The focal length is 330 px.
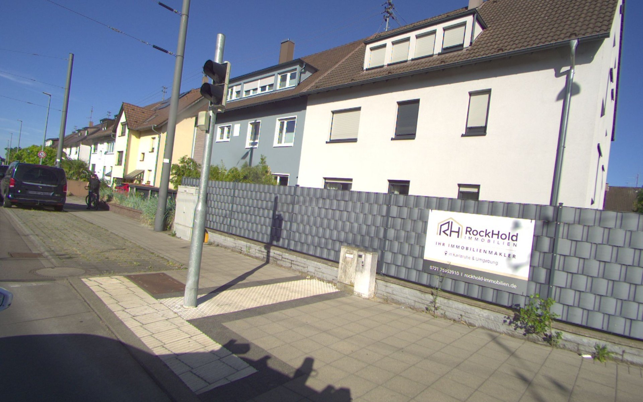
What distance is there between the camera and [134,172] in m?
31.2

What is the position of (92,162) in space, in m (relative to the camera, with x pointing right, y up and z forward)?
(-29.87, 5.89, 42.80)

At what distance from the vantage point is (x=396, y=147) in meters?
12.5

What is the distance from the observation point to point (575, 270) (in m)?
4.19

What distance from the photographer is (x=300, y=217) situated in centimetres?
751

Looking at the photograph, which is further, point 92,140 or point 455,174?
point 92,140

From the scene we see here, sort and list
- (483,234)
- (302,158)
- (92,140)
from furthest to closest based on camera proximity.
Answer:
1. (92,140)
2. (302,158)
3. (483,234)

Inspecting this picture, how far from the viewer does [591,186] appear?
31.1 ft

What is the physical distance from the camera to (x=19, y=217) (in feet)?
37.9

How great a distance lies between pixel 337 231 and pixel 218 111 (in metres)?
3.40

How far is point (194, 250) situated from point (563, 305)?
25.8 ft

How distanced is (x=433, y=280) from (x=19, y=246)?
8550mm

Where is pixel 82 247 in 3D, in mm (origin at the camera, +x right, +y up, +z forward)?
(-5573, -839, 7673)

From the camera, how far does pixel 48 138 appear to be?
75.0 m

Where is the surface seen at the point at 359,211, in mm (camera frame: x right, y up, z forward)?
(715, -34, 6417)

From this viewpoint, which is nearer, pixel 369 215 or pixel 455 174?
pixel 369 215

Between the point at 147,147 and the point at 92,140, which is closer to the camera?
the point at 147,147

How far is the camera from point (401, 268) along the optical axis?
571 cm

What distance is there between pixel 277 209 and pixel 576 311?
5911 millimetres

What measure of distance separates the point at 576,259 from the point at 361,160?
32.4 ft

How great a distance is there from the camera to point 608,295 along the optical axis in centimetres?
400

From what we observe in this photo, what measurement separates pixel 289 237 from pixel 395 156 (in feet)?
21.3

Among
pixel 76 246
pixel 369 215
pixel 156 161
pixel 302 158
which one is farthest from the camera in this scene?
pixel 156 161
